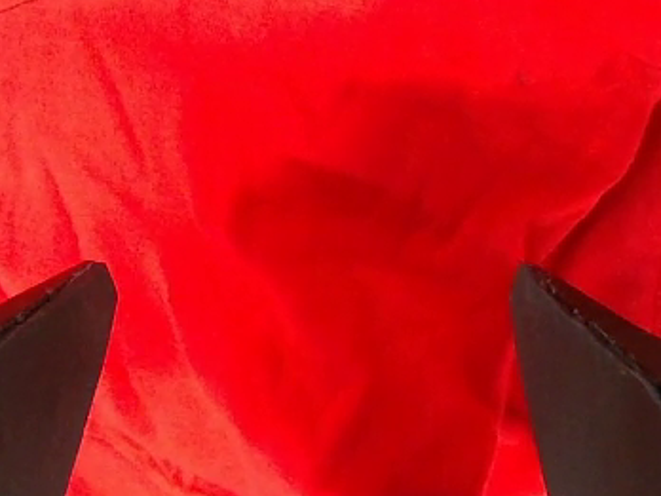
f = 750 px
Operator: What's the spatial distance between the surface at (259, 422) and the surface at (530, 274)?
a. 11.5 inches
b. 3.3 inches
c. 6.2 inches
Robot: b
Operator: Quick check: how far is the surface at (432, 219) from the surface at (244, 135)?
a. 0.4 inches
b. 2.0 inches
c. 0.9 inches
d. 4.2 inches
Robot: b
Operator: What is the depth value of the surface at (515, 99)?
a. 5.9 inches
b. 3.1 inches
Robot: a
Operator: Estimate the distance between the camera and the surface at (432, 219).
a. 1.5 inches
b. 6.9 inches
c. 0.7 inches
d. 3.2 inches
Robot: b
